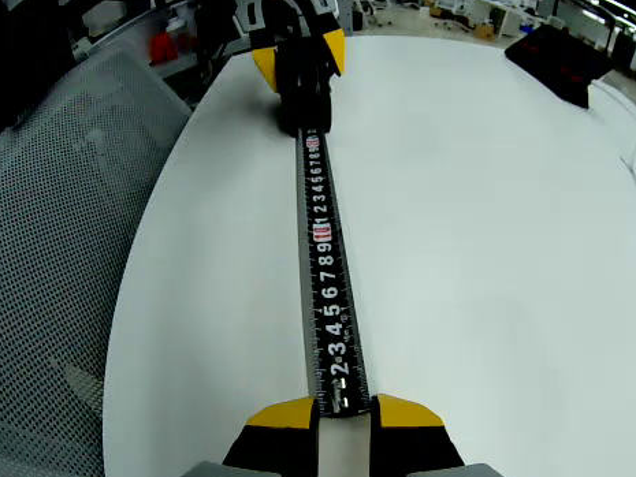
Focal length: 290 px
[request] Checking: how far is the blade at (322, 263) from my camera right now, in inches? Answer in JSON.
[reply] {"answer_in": 6.4}
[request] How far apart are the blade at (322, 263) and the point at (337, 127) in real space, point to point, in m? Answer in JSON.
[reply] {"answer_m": 0.145}
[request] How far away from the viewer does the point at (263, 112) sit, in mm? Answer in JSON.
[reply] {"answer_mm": 287}
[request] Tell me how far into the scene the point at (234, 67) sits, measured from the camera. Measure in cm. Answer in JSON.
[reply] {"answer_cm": 44.9}
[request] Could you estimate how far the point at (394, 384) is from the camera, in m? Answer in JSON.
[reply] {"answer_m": 0.124}
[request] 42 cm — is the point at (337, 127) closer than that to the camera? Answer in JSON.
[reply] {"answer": true}
